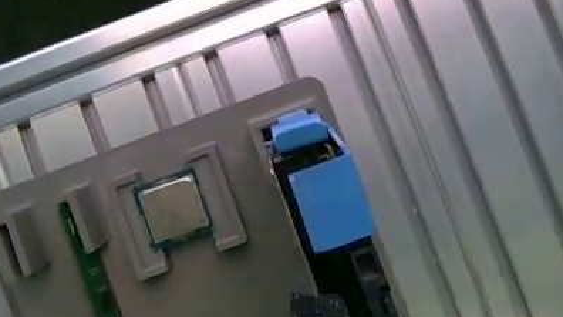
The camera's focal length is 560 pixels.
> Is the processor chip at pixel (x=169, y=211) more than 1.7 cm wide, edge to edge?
Yes.
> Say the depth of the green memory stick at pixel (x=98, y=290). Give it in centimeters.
30.3
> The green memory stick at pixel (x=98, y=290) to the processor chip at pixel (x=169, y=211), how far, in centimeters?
5.7
